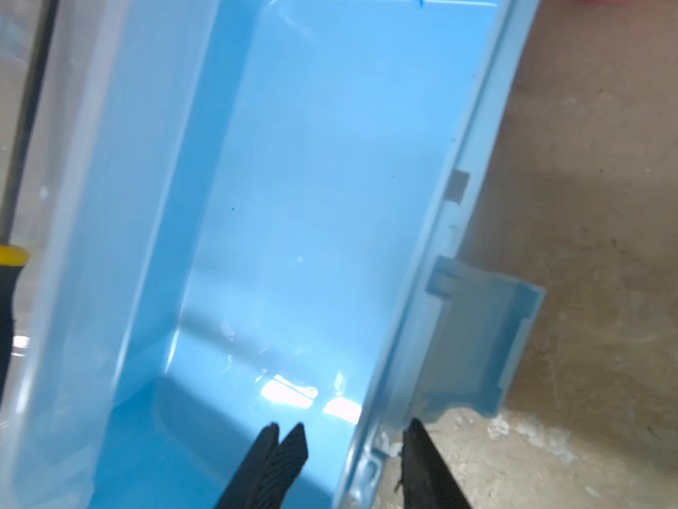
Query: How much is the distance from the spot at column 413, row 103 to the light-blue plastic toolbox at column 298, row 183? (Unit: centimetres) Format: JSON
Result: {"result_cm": 6.3}
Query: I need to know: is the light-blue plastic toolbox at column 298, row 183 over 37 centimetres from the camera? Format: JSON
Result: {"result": false}
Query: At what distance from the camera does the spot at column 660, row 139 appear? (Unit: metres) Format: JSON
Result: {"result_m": 0.122}
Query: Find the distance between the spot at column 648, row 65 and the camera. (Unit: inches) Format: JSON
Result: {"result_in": 4.9}
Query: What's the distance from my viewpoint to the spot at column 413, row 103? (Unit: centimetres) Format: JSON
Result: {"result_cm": 14.8}
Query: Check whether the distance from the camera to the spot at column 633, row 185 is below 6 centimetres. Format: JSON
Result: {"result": false}
